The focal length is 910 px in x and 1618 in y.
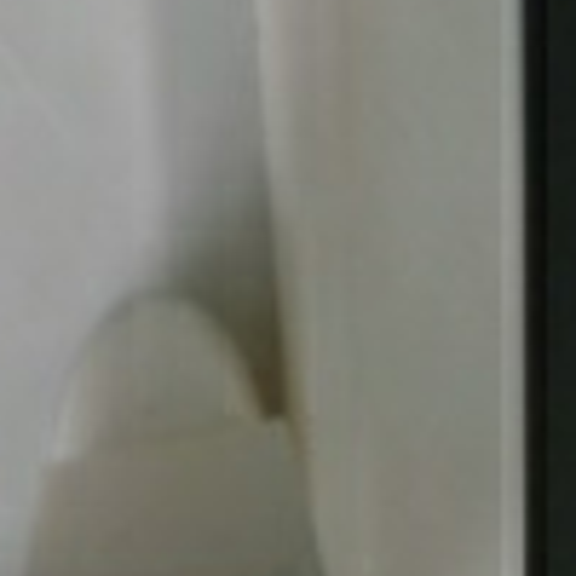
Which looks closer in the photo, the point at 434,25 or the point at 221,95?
the point at 434,25

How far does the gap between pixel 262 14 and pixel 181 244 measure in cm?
2.3

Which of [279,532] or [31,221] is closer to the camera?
[279,532]

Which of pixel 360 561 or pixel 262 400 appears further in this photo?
pixel 262 400

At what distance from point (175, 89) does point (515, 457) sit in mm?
54

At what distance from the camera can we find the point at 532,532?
0.155 metres

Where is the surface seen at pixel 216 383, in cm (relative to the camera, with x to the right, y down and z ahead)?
(-1.0, 0.8, 12.8)

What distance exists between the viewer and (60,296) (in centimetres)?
13.3

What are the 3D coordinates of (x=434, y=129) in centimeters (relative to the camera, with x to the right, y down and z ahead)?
(1.7, -1.0, 11.0)

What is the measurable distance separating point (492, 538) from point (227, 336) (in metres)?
0.041

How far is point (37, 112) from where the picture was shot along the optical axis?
128 mm

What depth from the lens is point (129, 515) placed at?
104 mm

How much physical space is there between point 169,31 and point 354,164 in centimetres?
3.3

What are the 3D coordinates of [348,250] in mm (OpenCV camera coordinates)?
(7, -3, 112)

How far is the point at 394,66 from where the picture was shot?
10.9cm

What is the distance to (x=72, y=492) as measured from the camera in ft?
0.348

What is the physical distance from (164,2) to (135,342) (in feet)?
0.090

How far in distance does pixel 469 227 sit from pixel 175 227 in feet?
0.143

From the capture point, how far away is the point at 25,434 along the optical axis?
5.31 inches

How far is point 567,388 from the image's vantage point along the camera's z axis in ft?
0.496

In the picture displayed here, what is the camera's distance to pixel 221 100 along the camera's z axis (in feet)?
0.433
